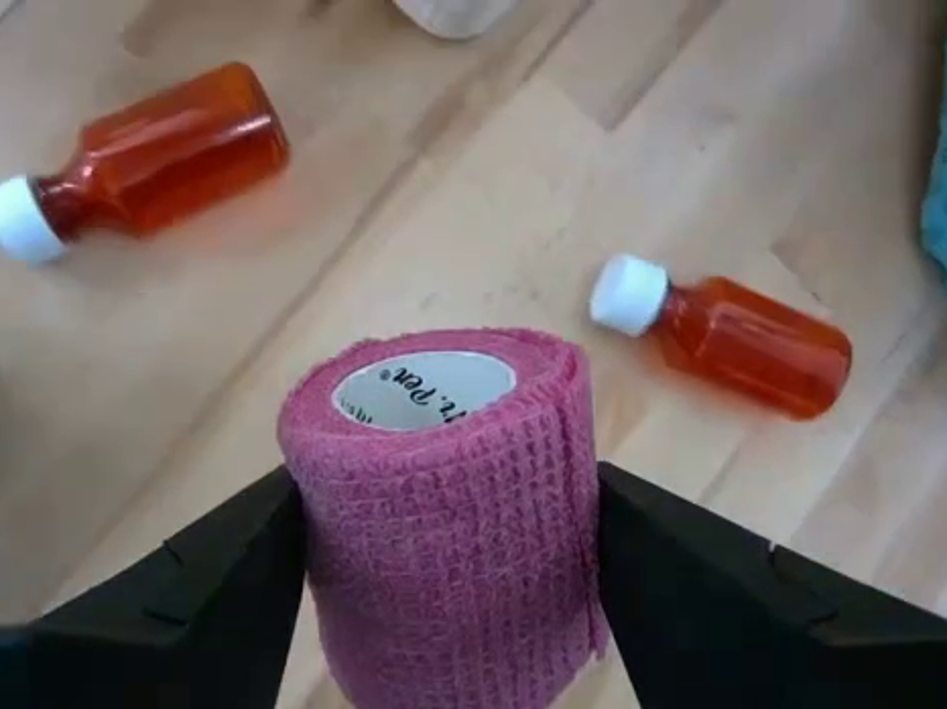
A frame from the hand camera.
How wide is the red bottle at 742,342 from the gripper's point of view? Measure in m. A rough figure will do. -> Just about 0.04m.
